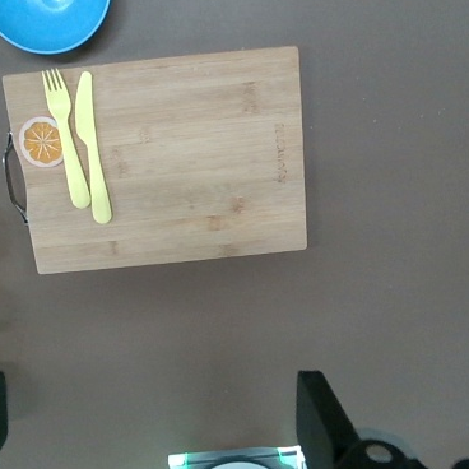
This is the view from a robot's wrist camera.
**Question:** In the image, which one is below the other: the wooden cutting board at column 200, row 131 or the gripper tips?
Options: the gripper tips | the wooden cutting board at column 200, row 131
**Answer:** the gripper tips

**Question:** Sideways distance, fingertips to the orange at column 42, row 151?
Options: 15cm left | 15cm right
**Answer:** 15cm left

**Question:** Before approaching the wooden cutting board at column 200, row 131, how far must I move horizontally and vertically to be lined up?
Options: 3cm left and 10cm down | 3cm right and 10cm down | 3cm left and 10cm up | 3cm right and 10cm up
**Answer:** 3cm right and 10cm up

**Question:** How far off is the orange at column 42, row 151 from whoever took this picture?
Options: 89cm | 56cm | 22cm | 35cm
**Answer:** 56cm

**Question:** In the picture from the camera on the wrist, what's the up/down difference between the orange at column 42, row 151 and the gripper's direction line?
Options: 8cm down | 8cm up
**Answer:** 8cm up

